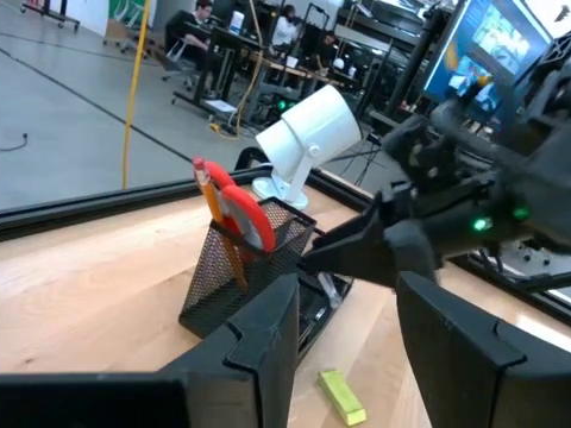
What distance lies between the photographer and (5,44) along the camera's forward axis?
3758mm

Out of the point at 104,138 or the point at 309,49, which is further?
the point at 309,49

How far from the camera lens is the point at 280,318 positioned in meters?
0.077

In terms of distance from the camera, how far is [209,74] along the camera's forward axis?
385.0cm

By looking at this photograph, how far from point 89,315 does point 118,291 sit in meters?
0.036

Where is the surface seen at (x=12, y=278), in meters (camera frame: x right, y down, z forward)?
(-0.205, 0.049, 0.299)

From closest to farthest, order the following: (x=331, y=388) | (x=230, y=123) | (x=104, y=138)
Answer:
1. (x=331, y=388)
2. (x=104, y=138)
3. (x=230, y=123)

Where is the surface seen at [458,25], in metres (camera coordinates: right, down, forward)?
(0.525, -0.572, 1.132)

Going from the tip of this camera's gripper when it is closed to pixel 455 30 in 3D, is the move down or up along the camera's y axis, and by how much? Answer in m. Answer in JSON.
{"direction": "up", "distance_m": 0.579}

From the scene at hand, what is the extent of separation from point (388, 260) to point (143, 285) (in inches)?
8.36

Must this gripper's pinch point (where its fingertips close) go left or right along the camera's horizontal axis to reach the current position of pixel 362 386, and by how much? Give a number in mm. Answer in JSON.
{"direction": "right", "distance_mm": 50}

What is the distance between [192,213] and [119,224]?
99 millimetres

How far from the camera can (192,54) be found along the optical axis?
4204 millimetres

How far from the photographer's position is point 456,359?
69 mm

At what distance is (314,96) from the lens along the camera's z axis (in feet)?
1.967

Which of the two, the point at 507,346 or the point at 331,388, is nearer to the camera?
the point at 507,346

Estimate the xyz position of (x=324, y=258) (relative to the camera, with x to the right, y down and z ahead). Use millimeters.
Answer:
(30, 34, 296)

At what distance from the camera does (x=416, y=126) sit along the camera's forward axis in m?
0.257

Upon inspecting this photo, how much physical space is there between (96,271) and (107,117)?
10.320 feet

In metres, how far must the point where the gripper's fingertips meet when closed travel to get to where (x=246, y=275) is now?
0.197

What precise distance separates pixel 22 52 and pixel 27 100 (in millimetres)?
1204

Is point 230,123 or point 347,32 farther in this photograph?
point 347,32

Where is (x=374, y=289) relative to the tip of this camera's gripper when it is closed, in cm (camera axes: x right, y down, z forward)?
(9.9, 7.8, 38.5)

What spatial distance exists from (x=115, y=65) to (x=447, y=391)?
5110mm

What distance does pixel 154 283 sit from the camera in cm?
35.1

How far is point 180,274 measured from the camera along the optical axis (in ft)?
1.237

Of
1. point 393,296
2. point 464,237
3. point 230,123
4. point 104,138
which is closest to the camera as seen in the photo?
point 464,237
